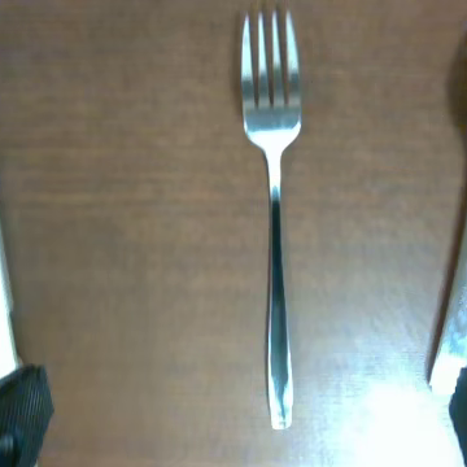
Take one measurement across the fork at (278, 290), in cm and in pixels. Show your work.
Real size ≈ 18.7 cm
Endpoints: (270, 73), (284, 428)
Size in the image = √((284 - 270)² + (428 - 73)²) = 355 px
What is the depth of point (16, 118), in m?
0.202
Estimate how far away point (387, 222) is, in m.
0.209
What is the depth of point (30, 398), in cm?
8.7
